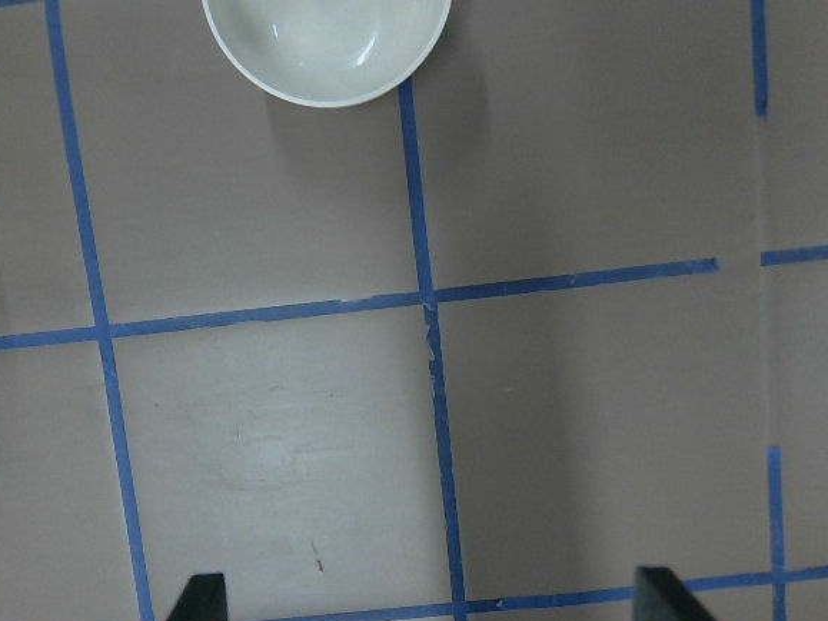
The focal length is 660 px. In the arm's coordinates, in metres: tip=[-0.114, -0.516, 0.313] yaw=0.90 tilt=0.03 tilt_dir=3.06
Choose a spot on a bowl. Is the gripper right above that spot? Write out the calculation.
Bowl: at (321, 53)
Spot straight below the gripper: (402, 385)
Gap right in the image: about -0.051 m
Gap up in the image: about 0.231 m
Image right, in the arm's axes = (cos(yaw), sin(yaw)) = (cos(0.90), sin(0.90)) = (0.622, 0.783)
Image up, in the arm's axes = (-sin(yaw), cos(yaw)) = (-0.783, 0.622)
Move = gap right * image right + gap up * image up = -0.051 * (0.622, 0.783) + 0.231 * (-0.783, 0.622) = (-0.213, 0.104) m
Goal = tip + move = (-0.114, -0.516) + (-0.213, 0.104) = (-0.327, -0.412) m
Distance to move = sqrt((-0.213)^2 + 0.104^2) = 0.237 m
Lined up (within 0.02 m)? 0.237 >= 0.02, so no
